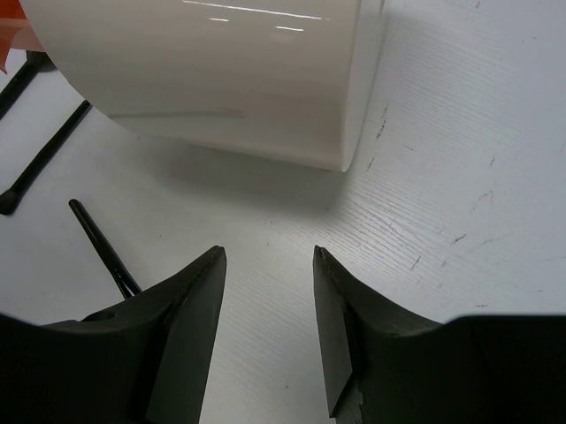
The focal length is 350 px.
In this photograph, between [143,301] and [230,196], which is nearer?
[143,301]

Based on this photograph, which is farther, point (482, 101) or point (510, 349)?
point (482, 101)

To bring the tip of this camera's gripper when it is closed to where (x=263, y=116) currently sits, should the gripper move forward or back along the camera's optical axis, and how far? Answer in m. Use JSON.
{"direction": "forward", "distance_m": 0.034}

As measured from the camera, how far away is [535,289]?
0.29m

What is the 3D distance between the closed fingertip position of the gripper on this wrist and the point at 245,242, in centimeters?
20.5

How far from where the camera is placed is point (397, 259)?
32.0 centimetres

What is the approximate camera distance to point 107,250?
375 millimetres

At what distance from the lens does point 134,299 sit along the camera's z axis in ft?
0.29

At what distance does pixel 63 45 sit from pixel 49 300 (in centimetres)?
31.4

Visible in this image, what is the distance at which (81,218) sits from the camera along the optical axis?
0.39 metres

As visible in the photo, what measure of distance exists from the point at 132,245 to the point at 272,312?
172 mm

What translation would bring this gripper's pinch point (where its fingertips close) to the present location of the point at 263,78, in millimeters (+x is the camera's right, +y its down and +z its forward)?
(-3, -81, 11)

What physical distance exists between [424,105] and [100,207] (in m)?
0.36

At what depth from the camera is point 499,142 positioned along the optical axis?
31.9cm

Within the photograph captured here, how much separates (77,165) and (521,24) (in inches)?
19.67

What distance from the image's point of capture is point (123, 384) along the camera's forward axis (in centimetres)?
5.9

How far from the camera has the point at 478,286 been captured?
11.90 inches

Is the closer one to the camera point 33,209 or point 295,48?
point 295,48

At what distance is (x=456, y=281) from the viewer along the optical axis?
30.6 cm

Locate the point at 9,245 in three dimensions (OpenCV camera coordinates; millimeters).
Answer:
(-328, 33, 409)

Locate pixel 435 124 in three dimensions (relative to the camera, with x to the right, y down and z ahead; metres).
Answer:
(0.148, -0.090, 0.334)

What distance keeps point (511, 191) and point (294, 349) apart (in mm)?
245

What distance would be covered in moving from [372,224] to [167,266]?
8.44 inches

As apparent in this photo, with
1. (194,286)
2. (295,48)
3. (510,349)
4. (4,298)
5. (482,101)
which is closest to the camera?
(510,349)

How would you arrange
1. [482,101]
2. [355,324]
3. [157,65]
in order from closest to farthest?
[355,324], [157,65], [482,101]

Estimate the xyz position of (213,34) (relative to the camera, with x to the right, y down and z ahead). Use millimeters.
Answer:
(-31, -81, 152)

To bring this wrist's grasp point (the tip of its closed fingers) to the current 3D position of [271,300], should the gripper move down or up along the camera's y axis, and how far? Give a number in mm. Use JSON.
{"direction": "down", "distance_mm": 65}
